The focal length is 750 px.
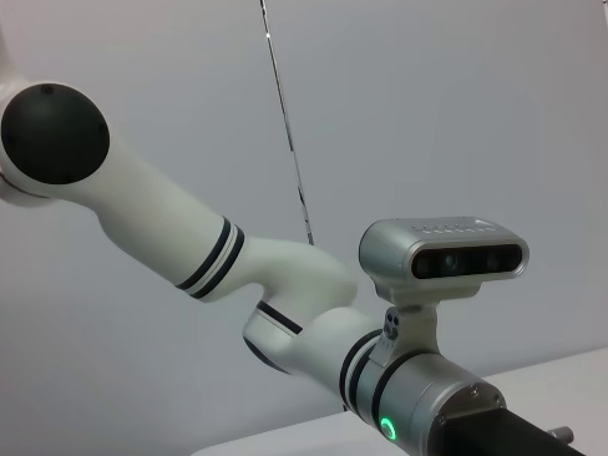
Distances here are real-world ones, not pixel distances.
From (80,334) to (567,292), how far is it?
0.565 meters

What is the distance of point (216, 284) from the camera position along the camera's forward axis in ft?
1.786

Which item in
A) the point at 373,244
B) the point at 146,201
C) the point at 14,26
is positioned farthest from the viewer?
the point at 14,26

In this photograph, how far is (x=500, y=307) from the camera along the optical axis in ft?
2.931

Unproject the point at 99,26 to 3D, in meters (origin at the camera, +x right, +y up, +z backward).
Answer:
(-0.224, 0.220, -0.839)

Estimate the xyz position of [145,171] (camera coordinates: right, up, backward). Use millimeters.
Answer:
(-110, 39, -525)

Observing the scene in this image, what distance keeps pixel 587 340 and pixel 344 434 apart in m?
0.334

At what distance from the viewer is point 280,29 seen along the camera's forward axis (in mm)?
859

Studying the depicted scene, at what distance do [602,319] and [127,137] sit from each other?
23.46 inches

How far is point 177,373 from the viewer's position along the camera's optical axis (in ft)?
2.762

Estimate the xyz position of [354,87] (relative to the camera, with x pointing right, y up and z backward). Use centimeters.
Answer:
(5.8, 16.1, -86.9)

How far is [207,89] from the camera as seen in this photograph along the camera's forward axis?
2.797 feet

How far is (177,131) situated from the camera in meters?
0.850

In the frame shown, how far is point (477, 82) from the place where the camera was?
88.3cm

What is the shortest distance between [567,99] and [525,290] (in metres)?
0.232

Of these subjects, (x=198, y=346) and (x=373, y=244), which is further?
(x=198, y=346)

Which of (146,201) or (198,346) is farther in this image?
(198,346)

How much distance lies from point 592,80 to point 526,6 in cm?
11.7

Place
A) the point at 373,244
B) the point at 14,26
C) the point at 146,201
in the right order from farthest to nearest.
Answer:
the point at 14,26
the point at 146,201
the point at 373,244

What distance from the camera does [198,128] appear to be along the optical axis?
85.3cm

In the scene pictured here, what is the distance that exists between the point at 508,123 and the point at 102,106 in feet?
1.525

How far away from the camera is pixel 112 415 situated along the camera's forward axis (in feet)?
2.745

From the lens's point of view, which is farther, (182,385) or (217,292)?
(182,385)
